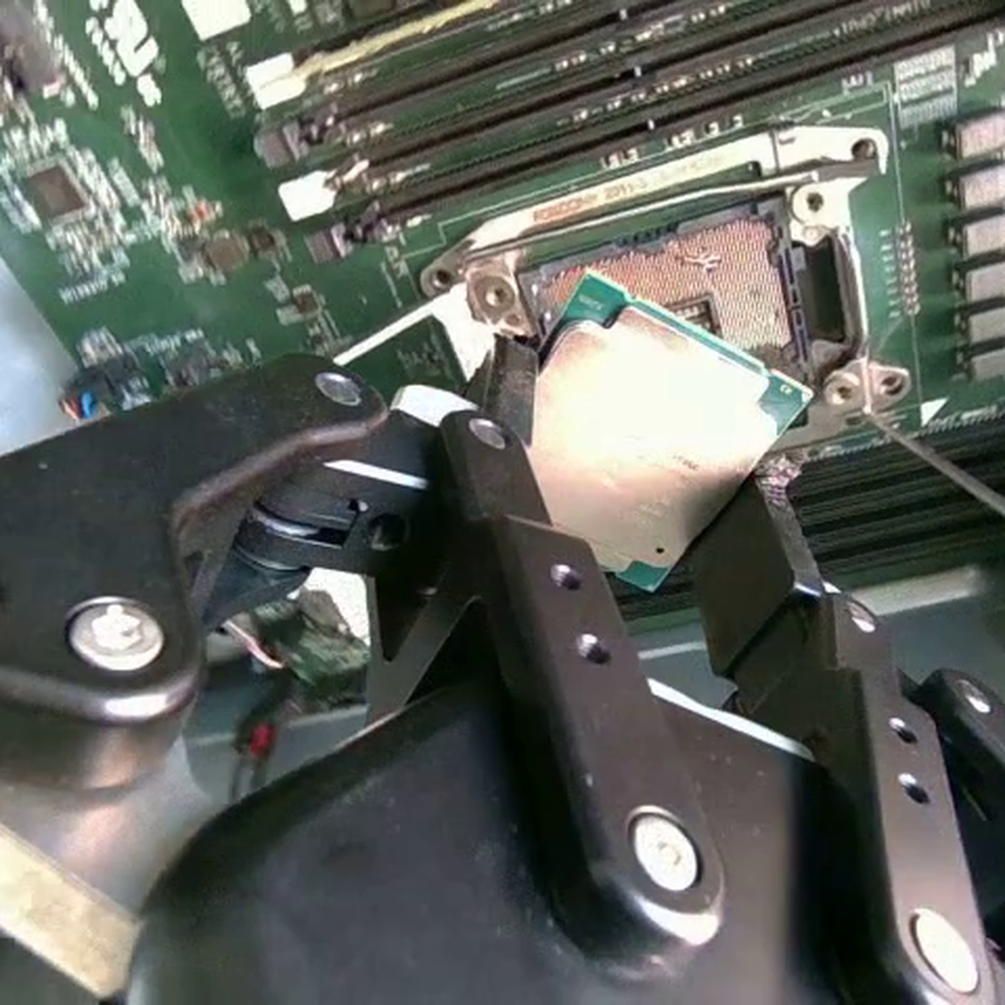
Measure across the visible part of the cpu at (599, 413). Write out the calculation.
True span ≈ 4.4 cm
Edges: (528, 370), (733, 494)
Apparent span = √((733 - 528)² + (494 - 370)²) = 240 px
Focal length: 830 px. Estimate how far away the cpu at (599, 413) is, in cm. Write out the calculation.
Distance = focal length · true span / apparent span = 830 · 4.4 / 240 = 15.2 cm
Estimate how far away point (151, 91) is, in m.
0.167
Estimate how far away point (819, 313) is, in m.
0.189
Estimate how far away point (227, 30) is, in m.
0.161
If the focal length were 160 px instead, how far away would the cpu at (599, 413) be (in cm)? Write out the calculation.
Distance = focal length · true span / apparent span = 160 · 4.4 / 240 = 2.9 cm
